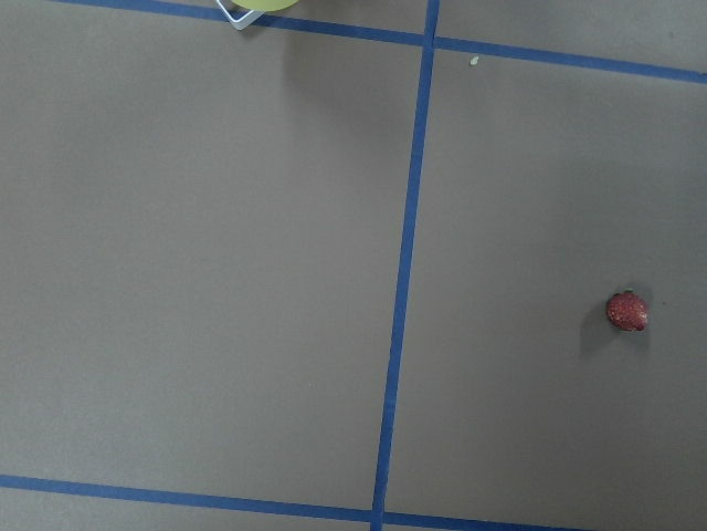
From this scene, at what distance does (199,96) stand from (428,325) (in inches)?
10.39

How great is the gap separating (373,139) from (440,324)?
0.531 ft

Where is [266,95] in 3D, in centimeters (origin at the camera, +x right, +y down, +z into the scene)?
(-7.1, -14.1, 41.9)

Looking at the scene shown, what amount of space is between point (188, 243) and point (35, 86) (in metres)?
0.175

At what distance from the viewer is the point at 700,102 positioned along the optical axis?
0.435m

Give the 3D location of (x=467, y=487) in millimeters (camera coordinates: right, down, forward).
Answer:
(95, 182, 428)

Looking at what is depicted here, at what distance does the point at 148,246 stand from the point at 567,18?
395mm

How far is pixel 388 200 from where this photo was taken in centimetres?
42.4

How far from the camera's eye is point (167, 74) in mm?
415

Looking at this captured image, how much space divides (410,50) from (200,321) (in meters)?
0.281

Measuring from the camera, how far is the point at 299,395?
42.1 centimetres

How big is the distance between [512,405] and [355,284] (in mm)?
165

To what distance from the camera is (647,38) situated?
433 millimetres

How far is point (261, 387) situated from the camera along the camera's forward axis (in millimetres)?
420

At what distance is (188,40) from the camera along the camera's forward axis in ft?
1.363

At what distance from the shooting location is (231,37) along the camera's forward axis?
1.368ft

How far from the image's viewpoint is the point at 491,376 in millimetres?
428

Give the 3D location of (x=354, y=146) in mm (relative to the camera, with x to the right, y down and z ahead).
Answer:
(0, -100, 422)
